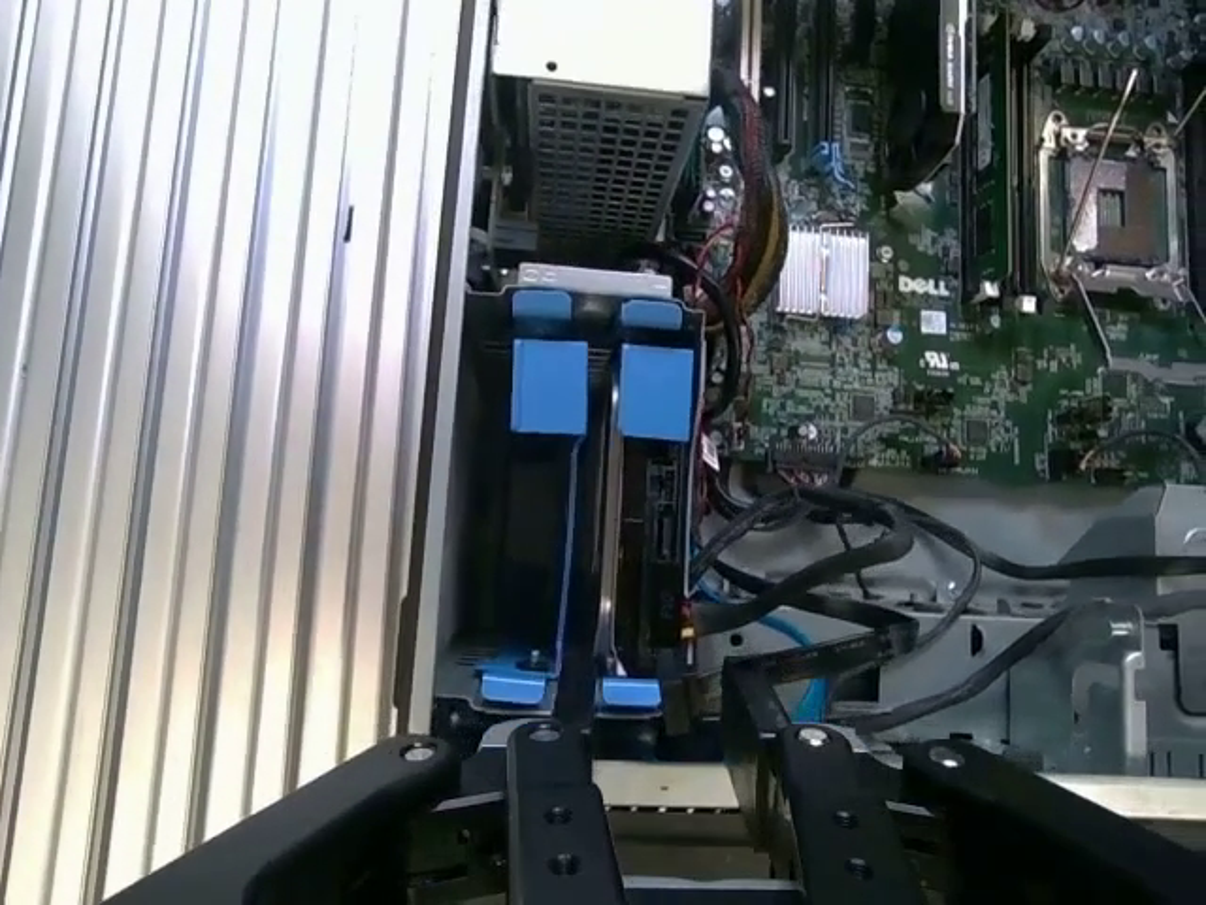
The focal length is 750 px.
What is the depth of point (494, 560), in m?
0.342
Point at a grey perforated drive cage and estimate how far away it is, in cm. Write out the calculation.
Pixel: (613, 98)
Edges: (517, 125), (698, 125)
Size in pixels = 698 - 517 = 181 px
True size ≈ 5.5 cm
Depth = focal length * true size / size in pixels = 750 * 5.5 / 181 = 22.8 cm
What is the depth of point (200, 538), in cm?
34.0
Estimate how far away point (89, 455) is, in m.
0.337
